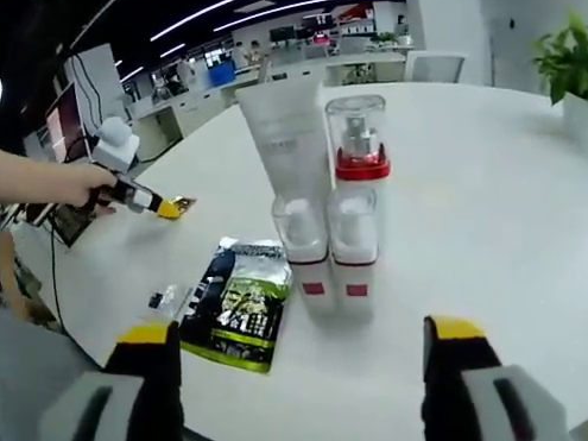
viewer distance to the surface at (265,92)	150 millimetres
viewer distance to the surface at (504,260)	195 millimetres
viewer distance to the surface at (506,269)	186 millimetres
